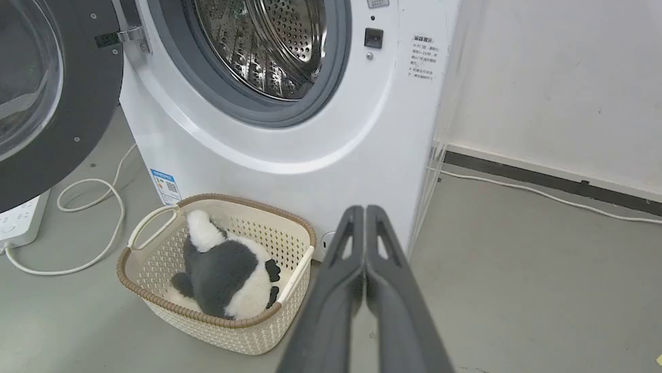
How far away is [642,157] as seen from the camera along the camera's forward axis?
783mm

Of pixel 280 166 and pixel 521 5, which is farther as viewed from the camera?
pixel 521 5

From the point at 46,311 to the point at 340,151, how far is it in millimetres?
654

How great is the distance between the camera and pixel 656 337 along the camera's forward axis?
573 mm

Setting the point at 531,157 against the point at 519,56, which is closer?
the point at 519,56

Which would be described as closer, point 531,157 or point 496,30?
point 496,30

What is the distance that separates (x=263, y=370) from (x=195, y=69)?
52.3 centimetres

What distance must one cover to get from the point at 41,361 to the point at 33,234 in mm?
360

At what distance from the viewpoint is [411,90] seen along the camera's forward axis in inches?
16.08

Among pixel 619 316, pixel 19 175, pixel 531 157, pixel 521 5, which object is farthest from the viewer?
pixel 531 157

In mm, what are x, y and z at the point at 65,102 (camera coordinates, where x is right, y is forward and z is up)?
(-397, 521, 126)

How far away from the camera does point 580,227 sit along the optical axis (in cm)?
81.7

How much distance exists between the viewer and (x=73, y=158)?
56.1 cm

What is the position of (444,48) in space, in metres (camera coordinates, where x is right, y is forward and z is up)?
(0.126, 0.365, 0.154)

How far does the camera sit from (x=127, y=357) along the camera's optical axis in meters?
0.59

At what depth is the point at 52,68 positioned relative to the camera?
45.2 cm

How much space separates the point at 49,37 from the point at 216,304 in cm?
43.6

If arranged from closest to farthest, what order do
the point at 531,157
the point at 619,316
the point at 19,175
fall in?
the point at 19,175, the point at 619,316, the point at 531,157

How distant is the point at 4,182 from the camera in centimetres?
49.6

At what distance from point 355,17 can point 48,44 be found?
38.9cm

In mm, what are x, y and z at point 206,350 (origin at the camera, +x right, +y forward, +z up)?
(-219, 591, -288)

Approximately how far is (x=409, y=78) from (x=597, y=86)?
2.152 feet

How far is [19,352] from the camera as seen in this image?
1.948ft
